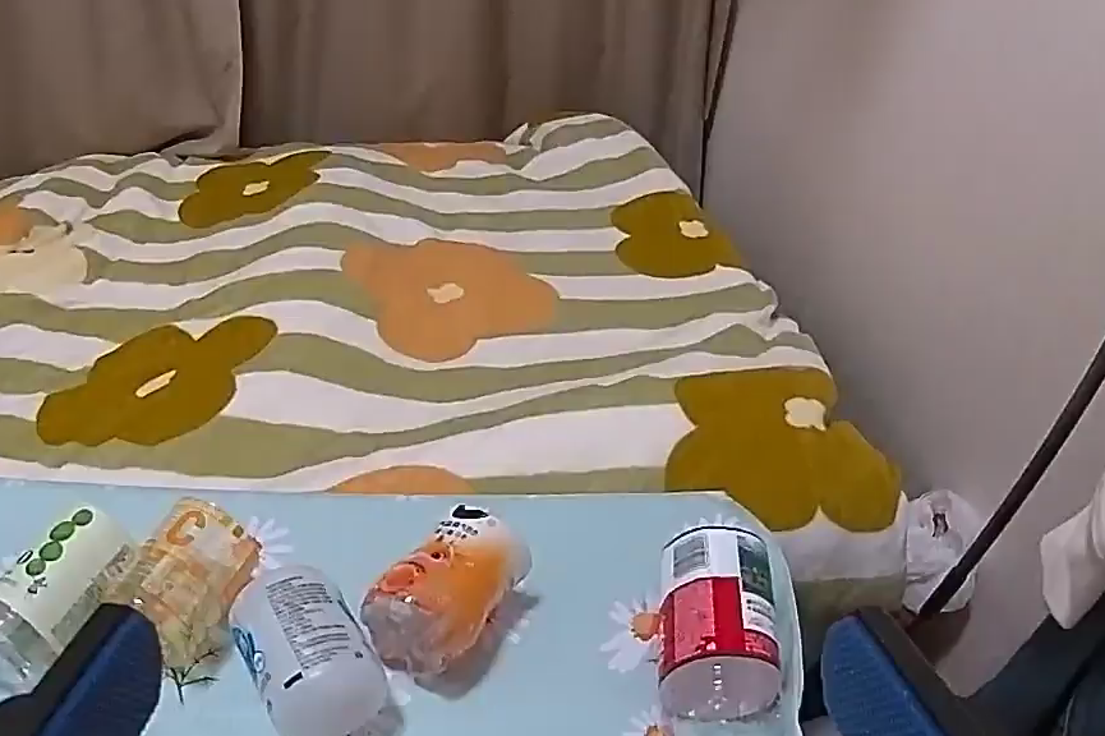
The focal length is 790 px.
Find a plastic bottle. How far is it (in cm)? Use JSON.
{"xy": [432, 606], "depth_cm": 37.9}
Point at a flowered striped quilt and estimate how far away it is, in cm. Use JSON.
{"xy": [532, 312], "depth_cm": 103.5}
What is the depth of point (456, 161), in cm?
144.9
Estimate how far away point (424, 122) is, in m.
1.614
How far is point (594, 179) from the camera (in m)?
1.355
